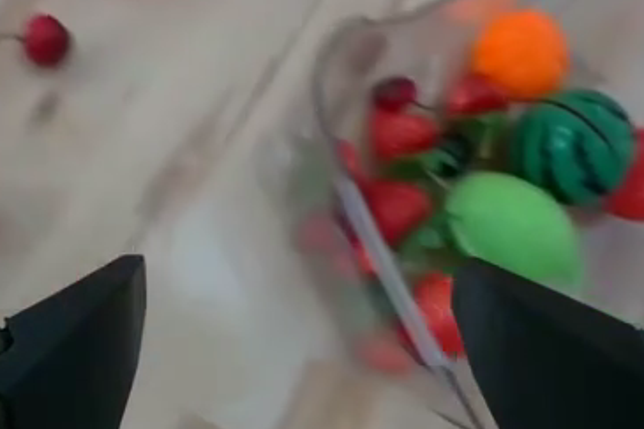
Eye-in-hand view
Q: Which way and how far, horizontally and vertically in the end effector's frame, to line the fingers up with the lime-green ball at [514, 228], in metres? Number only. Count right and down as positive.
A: [0.116, 0.059]
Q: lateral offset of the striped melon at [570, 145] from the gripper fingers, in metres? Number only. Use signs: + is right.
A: 0.148
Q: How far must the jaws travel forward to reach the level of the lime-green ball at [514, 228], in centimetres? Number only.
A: 15.3
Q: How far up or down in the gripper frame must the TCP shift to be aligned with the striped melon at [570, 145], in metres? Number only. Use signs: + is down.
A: 0.024
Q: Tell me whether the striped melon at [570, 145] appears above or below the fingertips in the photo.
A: above
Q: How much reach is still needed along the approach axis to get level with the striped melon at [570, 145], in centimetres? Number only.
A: 17.4
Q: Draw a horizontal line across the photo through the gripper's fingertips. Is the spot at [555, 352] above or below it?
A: below
